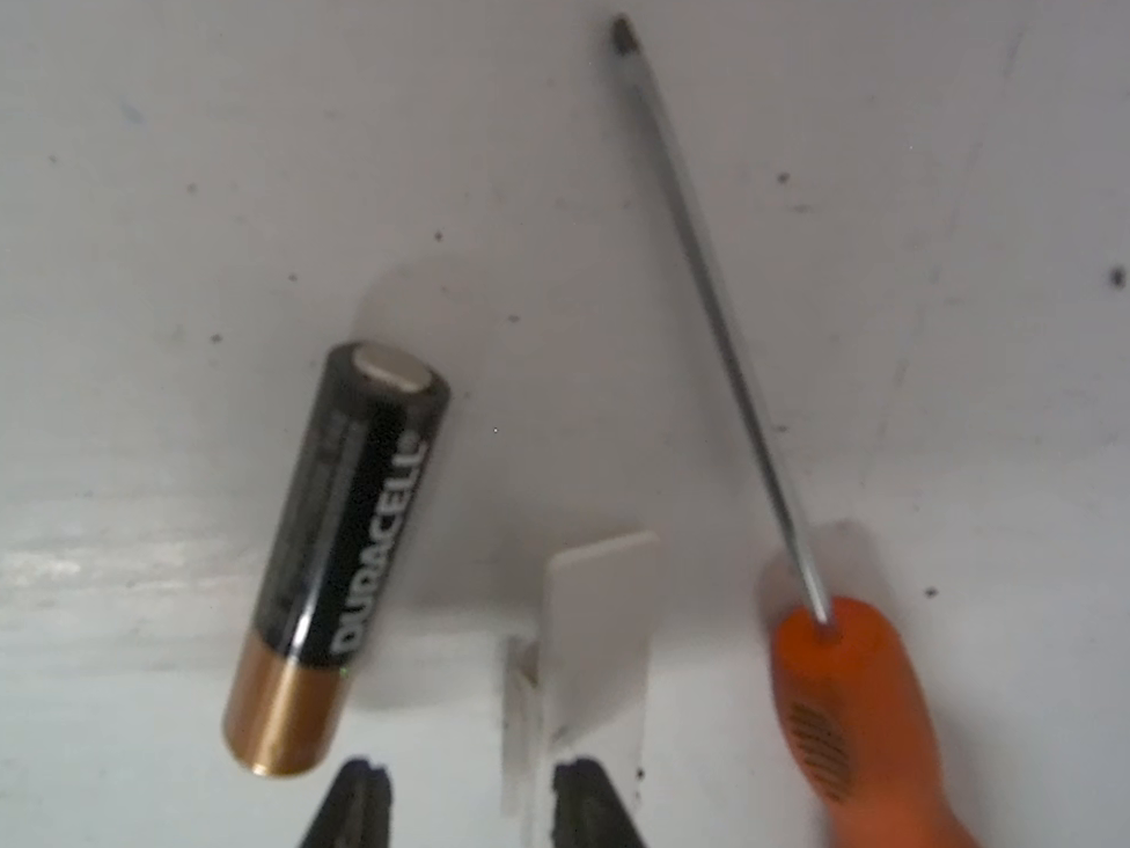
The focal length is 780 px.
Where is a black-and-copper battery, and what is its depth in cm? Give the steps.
Pixel: (376, 409)
Edge pixels: (273, 543), (387, 580)
Size in the image = sqrt((387 - 273)^2 + (580 - 543)^2) = 120 px
Real size ≈ 1.3 cm
Distance = focal length * real size / size in the image = 780 * 1.3 / 120 = 8.4 cm
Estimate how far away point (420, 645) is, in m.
0.11
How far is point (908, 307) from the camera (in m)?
0.10
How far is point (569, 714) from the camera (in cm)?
10.6
